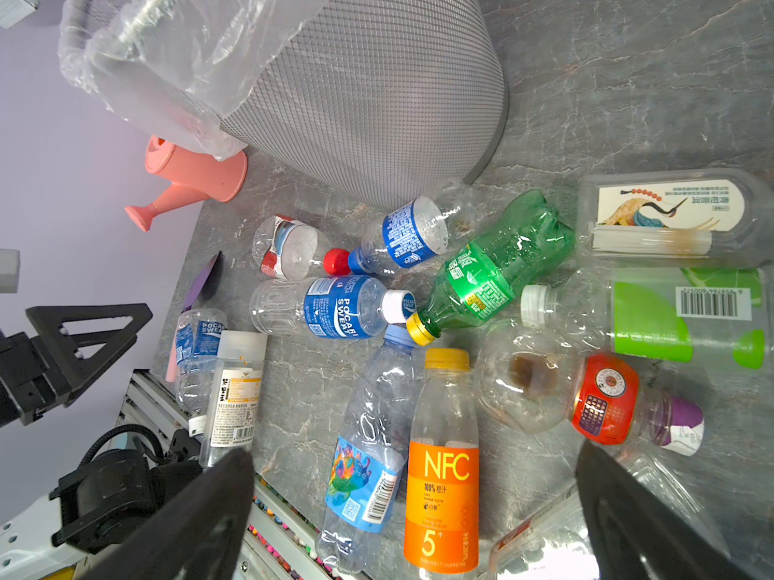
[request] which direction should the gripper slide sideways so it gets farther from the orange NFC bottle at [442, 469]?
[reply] left
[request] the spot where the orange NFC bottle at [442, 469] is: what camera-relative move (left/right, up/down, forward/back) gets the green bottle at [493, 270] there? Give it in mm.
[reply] left: 43, then down: 142, then back: 14
